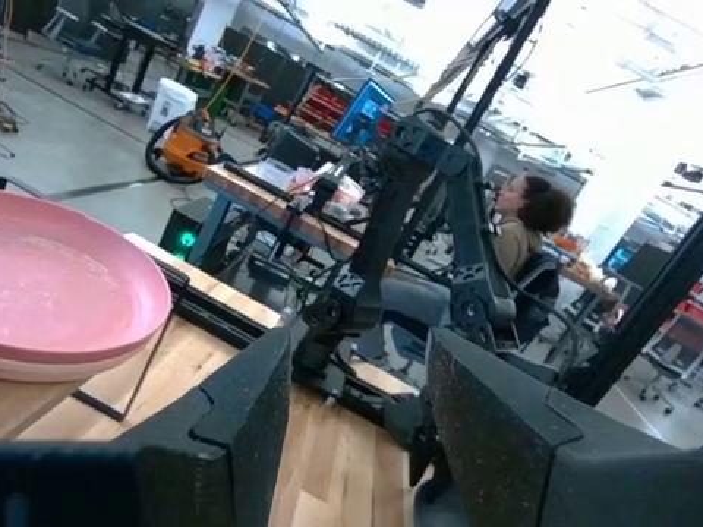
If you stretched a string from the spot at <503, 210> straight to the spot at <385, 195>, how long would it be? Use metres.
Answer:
1.688
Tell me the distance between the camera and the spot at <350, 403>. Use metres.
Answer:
0.733
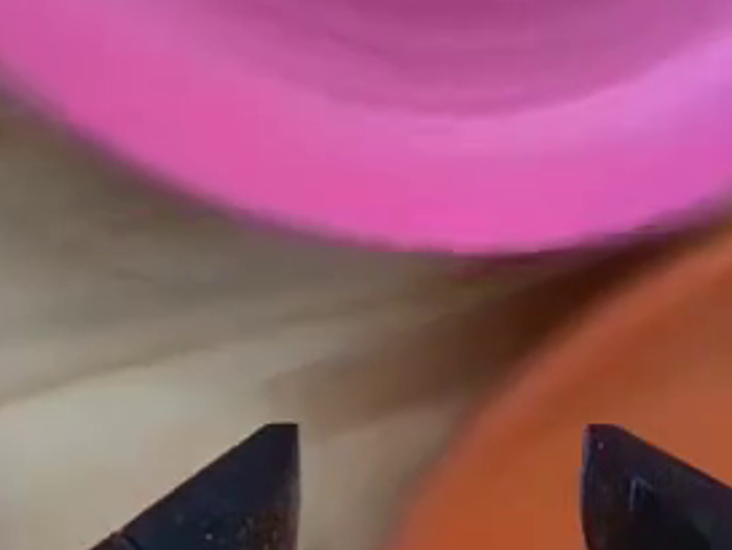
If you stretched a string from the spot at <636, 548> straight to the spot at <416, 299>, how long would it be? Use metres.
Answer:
0.093
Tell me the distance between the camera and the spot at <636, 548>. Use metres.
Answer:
0.087
